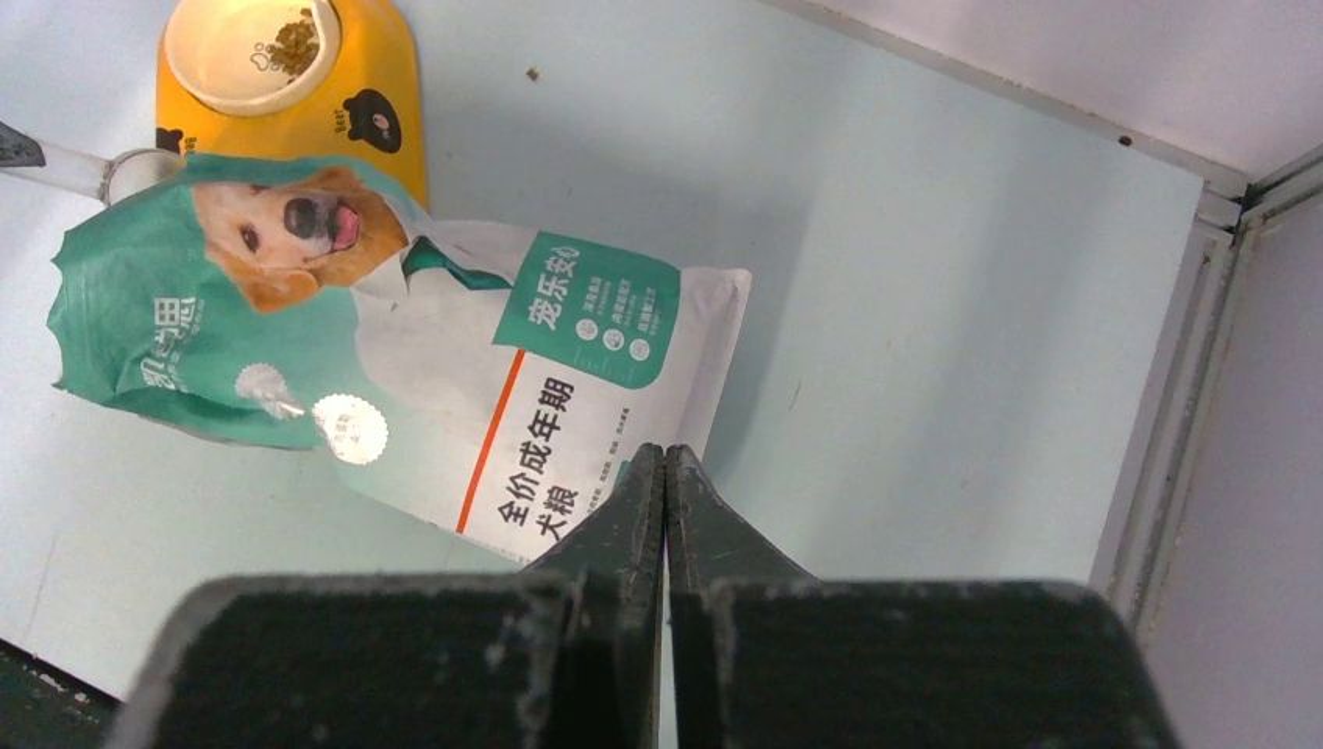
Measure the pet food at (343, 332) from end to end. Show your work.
Real size ≈ 36.5 cm
Endpoints: (59, 252), (706, 436)
Size in pixels = √((706 − 59)² + (436 − 252)²) = 673 px
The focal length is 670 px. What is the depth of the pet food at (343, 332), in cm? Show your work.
Distance = focal length × real size / size in pixels = 670 × 36.5 / 673 = 36.3 cm
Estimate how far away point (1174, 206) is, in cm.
55.1
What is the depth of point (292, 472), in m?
0.49
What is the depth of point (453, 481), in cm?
37.0
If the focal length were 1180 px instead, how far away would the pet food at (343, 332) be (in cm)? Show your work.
Distance = focal length × real size / size in pixels = 1180 × 36.5 / 673 = 64.0 cm
